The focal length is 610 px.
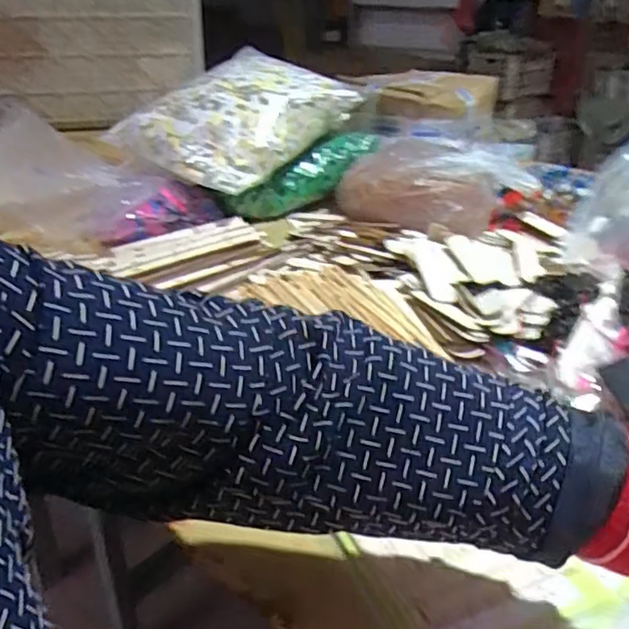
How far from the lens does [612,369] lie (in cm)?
53.5

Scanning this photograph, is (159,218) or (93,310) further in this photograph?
(159,218)

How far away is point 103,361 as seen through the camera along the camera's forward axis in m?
0.252

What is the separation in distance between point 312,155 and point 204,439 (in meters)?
0.818

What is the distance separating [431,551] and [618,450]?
167 millimetres

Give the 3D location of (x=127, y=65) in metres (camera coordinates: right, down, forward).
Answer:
(-0.486, -0.647, 1.593)

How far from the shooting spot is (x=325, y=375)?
31.1cm

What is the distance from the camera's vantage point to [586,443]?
30.8 centimetres

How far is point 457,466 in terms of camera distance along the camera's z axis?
0.998 ft

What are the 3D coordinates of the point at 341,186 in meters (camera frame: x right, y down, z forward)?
(0.045, -0.213, 1.022)

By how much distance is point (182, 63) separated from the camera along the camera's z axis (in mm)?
1569

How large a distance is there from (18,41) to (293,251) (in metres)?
1.171

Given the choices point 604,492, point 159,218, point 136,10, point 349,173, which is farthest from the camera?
point 136,10

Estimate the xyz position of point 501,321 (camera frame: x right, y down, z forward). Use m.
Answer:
(0.191, 0.007, 0.625)

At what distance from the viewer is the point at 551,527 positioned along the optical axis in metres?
0.302

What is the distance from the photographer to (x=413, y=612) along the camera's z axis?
38.2 centimetres

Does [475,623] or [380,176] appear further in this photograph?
[380,176]

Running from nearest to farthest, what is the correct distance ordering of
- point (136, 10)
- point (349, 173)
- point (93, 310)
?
point (93, 310)
point (349, 173)
point (136, 10)

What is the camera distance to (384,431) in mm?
307

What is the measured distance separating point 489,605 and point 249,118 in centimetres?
76.6

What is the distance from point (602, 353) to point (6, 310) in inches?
19.57

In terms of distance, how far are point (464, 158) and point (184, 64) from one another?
0.940 metres

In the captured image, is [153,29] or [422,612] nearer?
[422,612]
